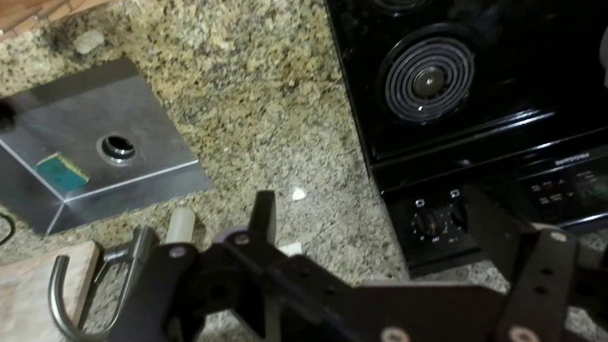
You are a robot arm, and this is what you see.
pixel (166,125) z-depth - 0.928 meters
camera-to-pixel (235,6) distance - 0.680 meters
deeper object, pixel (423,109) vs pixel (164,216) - pixel (164,216)
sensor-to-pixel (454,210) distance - 0.766 meters
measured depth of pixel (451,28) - 0.712 meters
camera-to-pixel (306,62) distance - 0.768 meters
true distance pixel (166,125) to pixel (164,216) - 0.271 meters
